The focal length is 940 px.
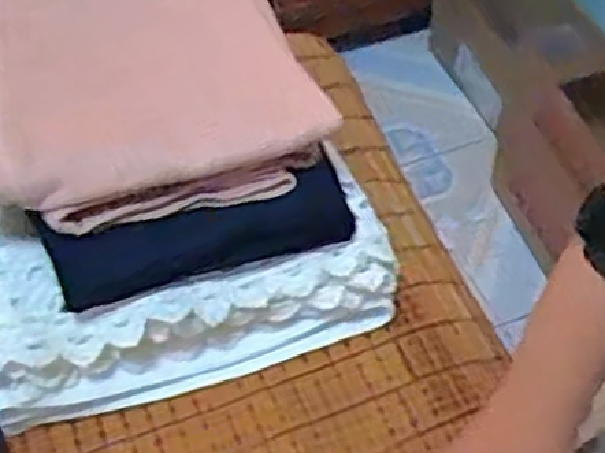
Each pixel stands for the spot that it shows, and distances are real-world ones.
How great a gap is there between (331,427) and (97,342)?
14.3 cm

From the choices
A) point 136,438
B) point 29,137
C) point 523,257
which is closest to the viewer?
point 29,137

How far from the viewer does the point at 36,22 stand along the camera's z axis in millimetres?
566

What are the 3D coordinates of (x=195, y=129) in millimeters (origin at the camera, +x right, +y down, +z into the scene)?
(-59, -54, 521)

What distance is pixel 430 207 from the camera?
1.359 m

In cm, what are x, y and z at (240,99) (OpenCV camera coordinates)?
(-3.6, -7.3, 53.9)

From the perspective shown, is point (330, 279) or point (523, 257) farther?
point (523, 257)

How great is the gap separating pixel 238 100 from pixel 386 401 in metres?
0.197

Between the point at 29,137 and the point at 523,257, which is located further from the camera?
the point at 523,257

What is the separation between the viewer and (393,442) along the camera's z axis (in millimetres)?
536

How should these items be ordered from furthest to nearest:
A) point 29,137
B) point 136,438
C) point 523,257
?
point 523,257 > point 136,438 > point 29,137

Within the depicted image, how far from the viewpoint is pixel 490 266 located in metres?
1.300

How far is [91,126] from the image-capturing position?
50.8cm

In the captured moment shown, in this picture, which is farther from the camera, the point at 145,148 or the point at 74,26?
the point at 74,26

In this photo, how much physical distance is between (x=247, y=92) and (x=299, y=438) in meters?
0.202

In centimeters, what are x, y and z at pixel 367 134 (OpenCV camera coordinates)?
(5.0, -7.1, 72.2)

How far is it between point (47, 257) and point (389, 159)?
28.3cm

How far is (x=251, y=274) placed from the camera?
53.4 cm

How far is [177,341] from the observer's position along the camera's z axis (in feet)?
1.775

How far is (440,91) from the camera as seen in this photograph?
1.510m

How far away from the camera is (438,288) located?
2.019 ft

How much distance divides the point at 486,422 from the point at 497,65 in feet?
3.246

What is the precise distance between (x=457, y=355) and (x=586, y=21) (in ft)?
3.029
